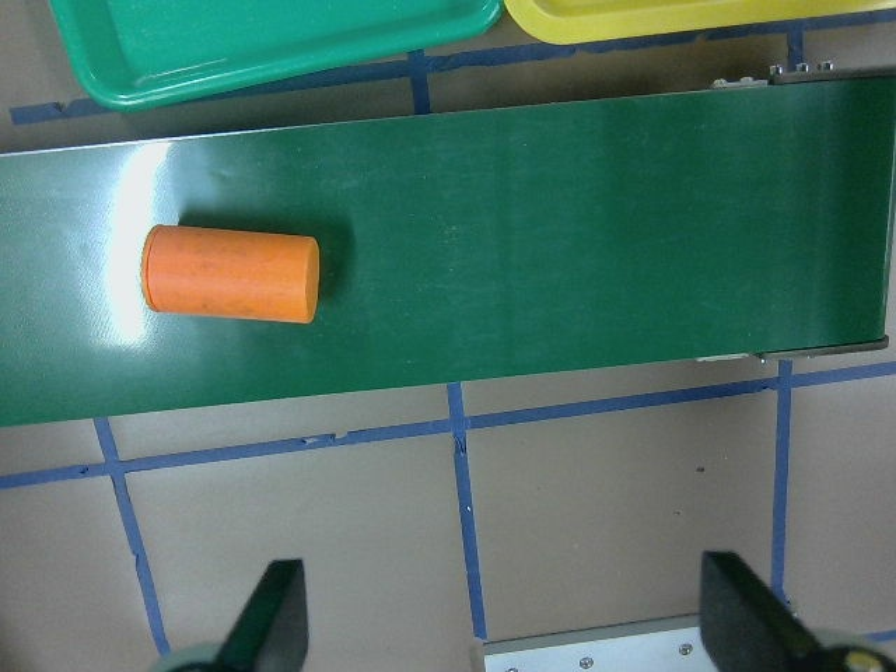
What's the gripper-frame vertical offset between the gripper's line and the green tray at (142, 55)?
up by 0.199 m

how far do I still have to push forward to be even with the green tray at (142, 55)
0.249 m

Estimate how far the green tray at (142, 55) sits to the left or right of the gripper tips.
left by 0.197 m

